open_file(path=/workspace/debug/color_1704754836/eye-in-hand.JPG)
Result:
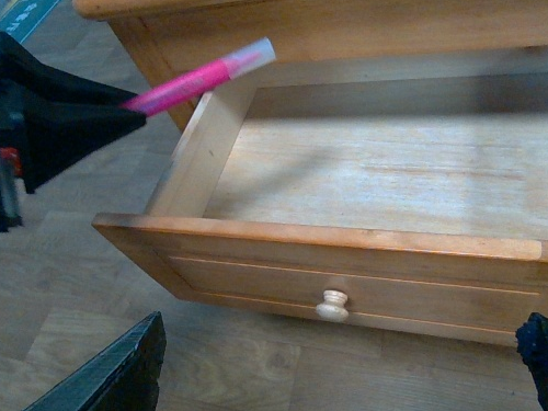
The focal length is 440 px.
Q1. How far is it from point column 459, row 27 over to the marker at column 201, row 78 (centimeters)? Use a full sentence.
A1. The vector from point column 459, row 27 to the marker at column 201, row 78 has a length of 18.9 cm.

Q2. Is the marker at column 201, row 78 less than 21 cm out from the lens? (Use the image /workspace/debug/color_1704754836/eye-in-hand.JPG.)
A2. Nope.

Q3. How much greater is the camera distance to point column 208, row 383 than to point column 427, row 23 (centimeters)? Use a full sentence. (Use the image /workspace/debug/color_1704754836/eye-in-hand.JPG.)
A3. How much farther point column 208, row 383 is than point column 427, row 23 from the camera: 35.2 cm.

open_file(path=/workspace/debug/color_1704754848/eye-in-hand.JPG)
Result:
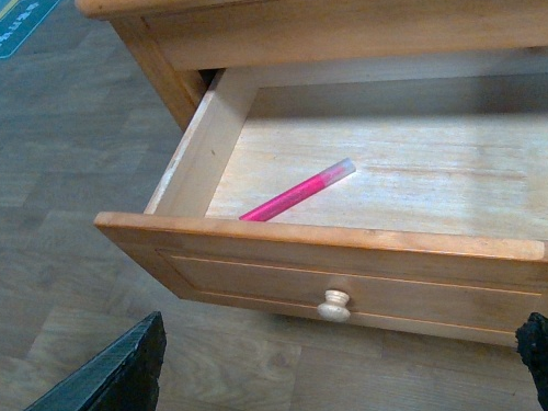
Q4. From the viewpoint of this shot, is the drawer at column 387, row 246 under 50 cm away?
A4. Yep.

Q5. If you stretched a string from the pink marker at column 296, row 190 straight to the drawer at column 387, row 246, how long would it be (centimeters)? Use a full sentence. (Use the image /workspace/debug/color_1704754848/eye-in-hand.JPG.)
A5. A string stretched from the pink marker at column 296, row 190 to the drawer at column 387, row 246 would measure 17.9 cm.

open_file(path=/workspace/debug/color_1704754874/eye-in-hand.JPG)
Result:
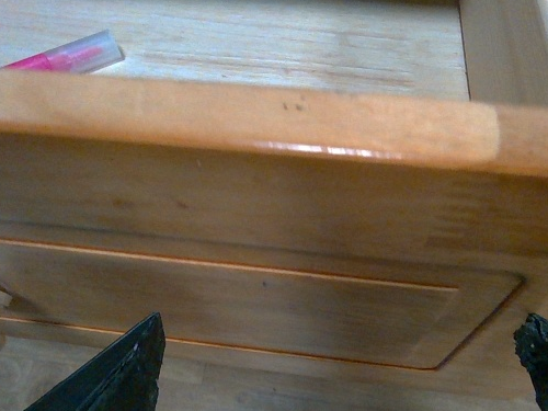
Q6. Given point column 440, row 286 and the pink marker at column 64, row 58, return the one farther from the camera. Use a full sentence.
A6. Of point column 440, row 286 and the pink marker at column 64, row 58, the one sitting further away is the pink marker at column 64, row 58.

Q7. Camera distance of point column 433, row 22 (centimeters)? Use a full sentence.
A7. By my estimate, point column 433, row 22 is 24.3 cm from the camera.

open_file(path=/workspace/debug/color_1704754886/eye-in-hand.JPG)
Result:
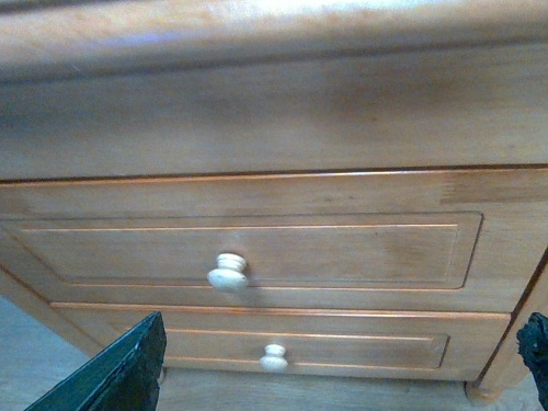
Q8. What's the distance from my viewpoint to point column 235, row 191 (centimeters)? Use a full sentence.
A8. Measured from the camera, point column 235, row 191 is 22.2 cm away.

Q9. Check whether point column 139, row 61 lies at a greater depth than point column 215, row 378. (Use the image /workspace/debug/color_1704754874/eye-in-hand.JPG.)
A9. Nope.

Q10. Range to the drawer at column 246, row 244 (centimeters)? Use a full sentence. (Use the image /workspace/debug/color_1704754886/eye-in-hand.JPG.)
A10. The camera depth at the drawer at column 246, row 244 is 26.0 cm.

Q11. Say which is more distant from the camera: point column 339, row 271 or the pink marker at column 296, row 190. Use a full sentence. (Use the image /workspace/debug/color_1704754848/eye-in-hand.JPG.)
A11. Measured from the camera, the farther of point column 339, row 271 and the pink marker at column 296, row 190 is the pink marker at column 296, row 190.

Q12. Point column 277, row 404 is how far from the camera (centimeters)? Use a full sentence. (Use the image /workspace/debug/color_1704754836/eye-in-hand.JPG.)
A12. Point column 277, row 404 sits 61.5 cm from the camera.

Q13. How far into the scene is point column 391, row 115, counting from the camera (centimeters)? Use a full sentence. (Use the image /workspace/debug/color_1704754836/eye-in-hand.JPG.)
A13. The image puts point column 391, row 115 at a depth of 45.0 cm.

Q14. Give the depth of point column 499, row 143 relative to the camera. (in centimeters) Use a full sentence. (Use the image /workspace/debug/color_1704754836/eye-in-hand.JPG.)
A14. Measured from the camera, point column 499, row 143 is 38.8 cm away.

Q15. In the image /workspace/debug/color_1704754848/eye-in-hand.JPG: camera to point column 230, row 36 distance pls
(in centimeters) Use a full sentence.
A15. The camera is separated from point column 230, row 36 by 38.0 cm.

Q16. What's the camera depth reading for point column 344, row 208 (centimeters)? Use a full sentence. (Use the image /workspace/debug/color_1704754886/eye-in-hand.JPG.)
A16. The camera is separated from point column 344, row 208 by 22.1 cm.

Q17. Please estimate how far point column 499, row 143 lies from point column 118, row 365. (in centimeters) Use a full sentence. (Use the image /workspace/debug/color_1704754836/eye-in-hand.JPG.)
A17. The Euclidean distance from point column 499, row 143 to point column 118, row 365 measures 39.7 cm.

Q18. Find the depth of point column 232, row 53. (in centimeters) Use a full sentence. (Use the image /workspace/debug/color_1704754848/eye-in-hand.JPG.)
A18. Looking through the camera, point column 232, row 53 is about 39.6 cm away.

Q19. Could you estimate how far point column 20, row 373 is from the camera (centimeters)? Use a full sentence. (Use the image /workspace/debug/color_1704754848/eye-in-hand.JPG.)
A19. Looking through the camera, point column 20, row 373 is about 80.7 cm away.

